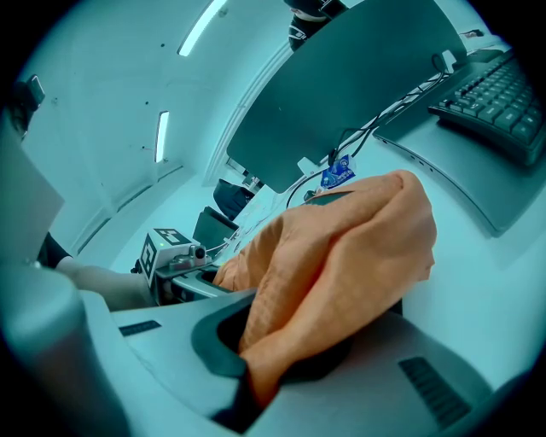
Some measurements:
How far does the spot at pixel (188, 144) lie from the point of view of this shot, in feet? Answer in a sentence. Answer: From the look of it, the spot at pixel (188, 144) is 9.0 ft from the camera.
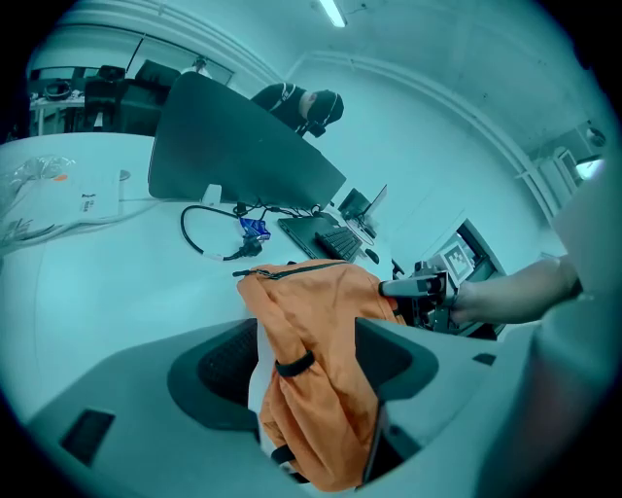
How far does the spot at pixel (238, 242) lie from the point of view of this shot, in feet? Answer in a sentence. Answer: From the look of it, the spot at pixel (238, 242) is 1.0 ft from the camera.
